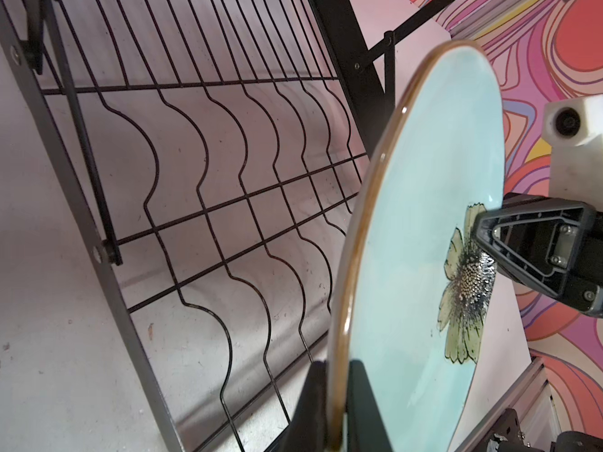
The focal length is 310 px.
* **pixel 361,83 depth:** 0.330 meters.
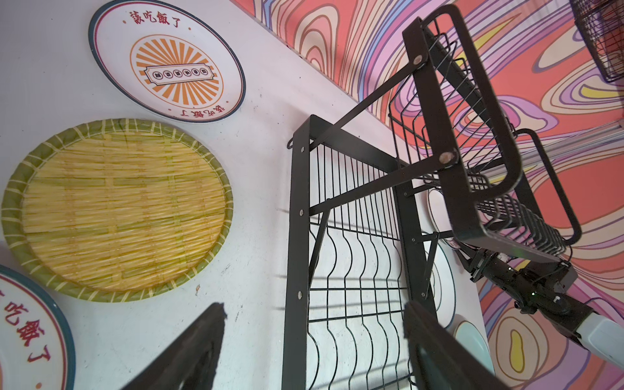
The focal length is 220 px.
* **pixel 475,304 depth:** 0.632 meters.
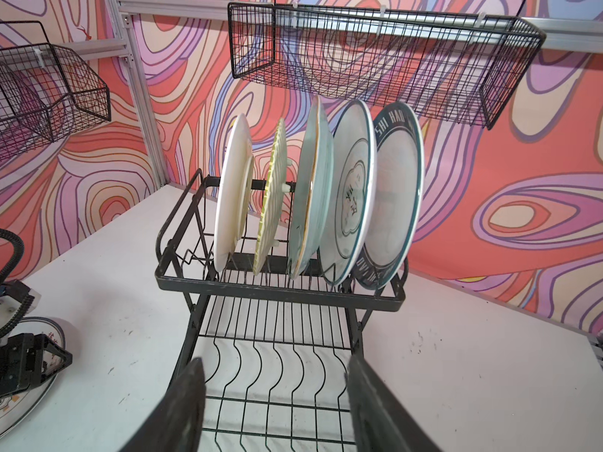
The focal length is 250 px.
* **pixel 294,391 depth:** 0.400 meters.
